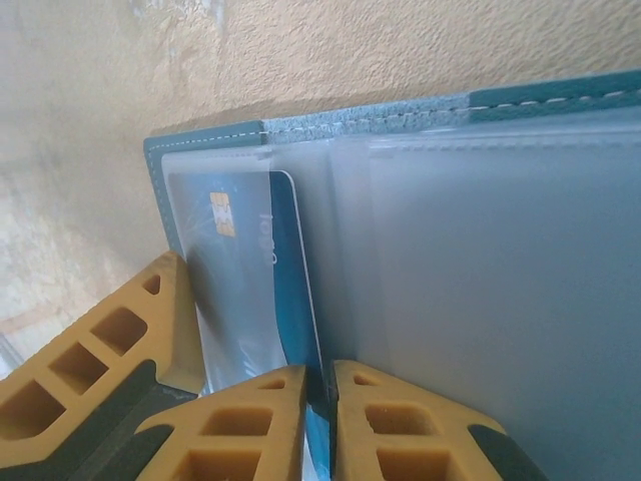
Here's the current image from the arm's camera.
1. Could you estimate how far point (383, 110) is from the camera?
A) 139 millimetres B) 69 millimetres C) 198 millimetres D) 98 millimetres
B) 69 millimetres
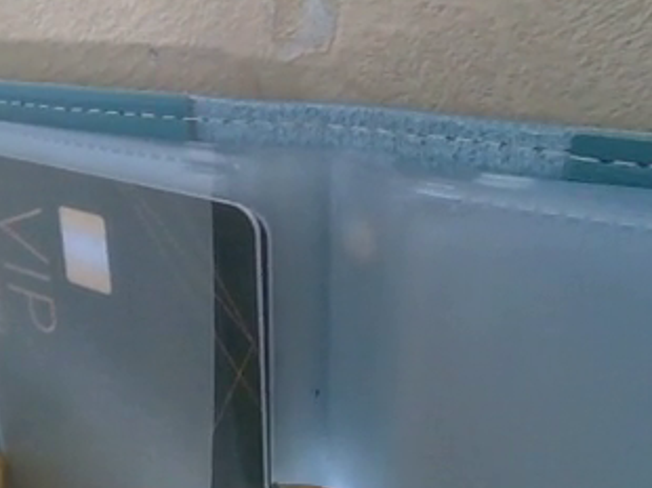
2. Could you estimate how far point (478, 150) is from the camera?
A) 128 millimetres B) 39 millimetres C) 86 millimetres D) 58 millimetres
C) 86 millimetres
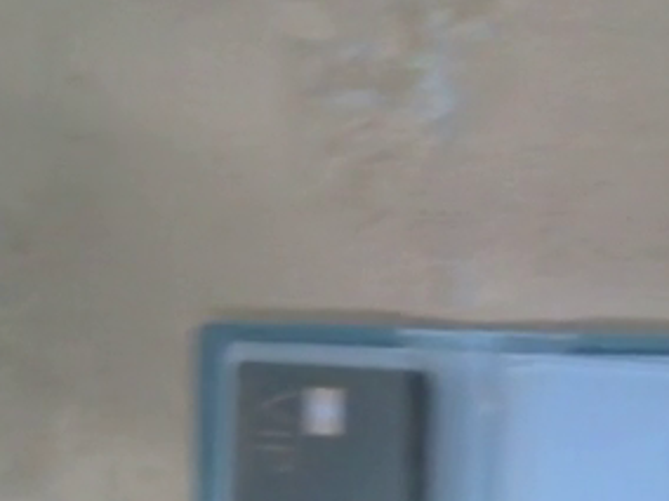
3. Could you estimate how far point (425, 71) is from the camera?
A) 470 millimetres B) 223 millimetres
B) 223 millimetres
